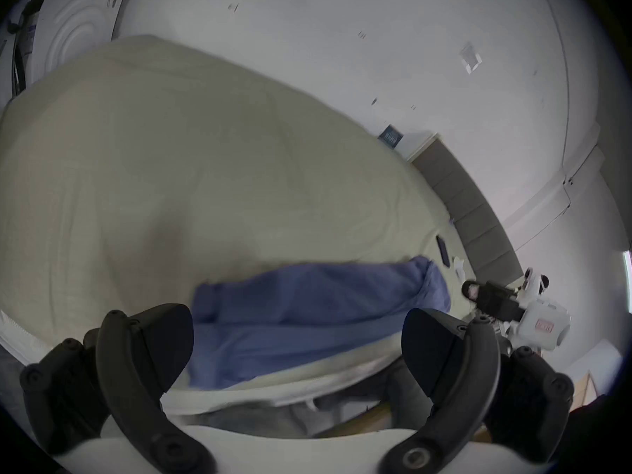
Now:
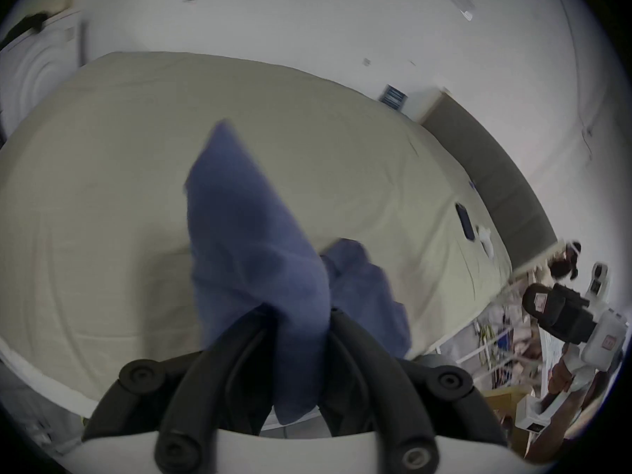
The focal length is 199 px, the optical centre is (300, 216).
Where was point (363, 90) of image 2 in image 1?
[366, 126]
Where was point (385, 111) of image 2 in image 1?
[383, 148]
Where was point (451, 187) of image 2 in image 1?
[433, 222]
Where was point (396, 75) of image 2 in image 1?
[398, 116]
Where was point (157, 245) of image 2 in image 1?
[239, 232]
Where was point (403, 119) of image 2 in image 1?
[397, 157]
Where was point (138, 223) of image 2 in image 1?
[219, 210]
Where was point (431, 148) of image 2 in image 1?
[418, 186]
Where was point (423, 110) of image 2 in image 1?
[414, 150]
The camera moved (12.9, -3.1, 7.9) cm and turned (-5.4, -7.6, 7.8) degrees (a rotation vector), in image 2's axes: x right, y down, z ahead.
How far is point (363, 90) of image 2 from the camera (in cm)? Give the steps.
In image 1: (366, 126)
Lens distortion: too large to triangulate
Estimated depth: about 101.3 cm
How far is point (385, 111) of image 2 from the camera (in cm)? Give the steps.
In image 1: (383, 148)
Lens distortion: too large to triangulate
Estimated depth: about 89.3 cm
